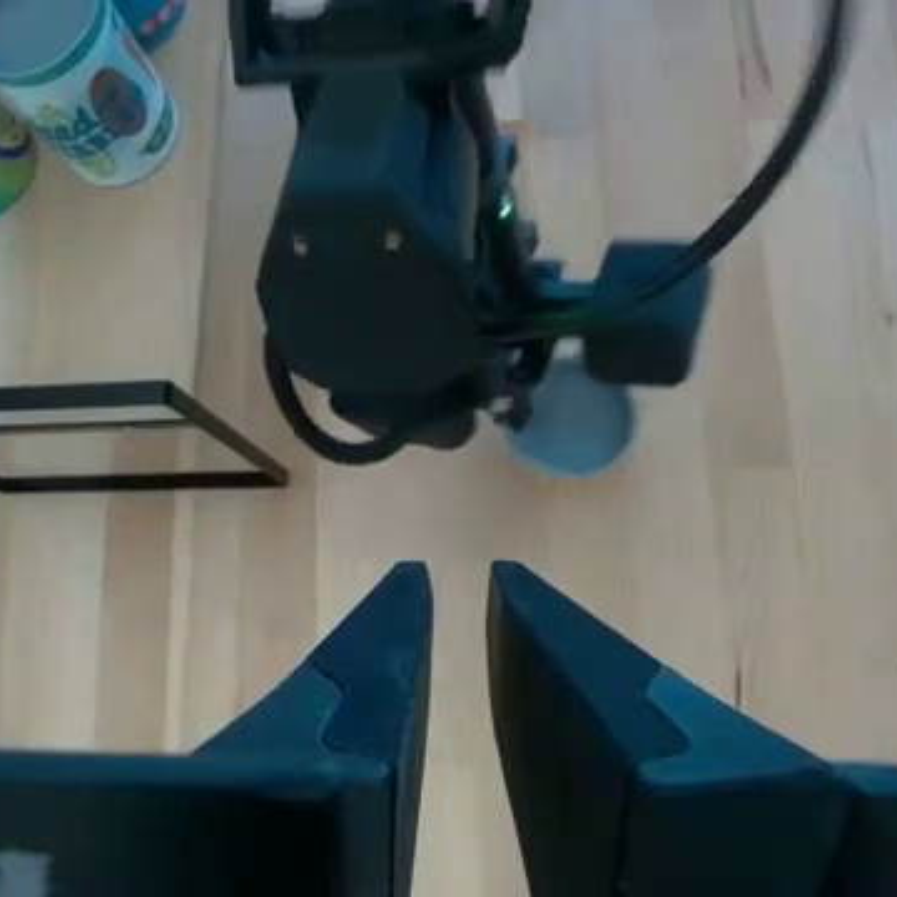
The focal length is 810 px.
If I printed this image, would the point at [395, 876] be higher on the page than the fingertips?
no
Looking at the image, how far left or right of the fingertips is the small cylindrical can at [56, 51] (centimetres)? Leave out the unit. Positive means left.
14.6
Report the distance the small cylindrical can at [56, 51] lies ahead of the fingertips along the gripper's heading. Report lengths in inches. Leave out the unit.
10.7
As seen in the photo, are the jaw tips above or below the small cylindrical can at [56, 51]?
below
